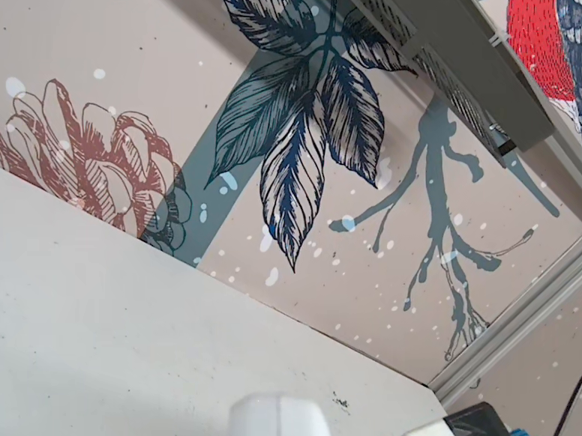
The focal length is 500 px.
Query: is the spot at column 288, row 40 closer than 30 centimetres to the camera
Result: no
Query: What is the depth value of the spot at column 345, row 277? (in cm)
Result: I'd say 78.2 centimetres.
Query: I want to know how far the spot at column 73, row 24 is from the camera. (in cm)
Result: I'd say 51.2 centimetres.
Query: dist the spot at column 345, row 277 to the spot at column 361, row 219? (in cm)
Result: Straight line: 9.4 centimetres.
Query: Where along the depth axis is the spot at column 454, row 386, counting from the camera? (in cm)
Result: Approximately 94.0 centimetres.
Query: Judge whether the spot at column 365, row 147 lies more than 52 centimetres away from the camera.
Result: yes
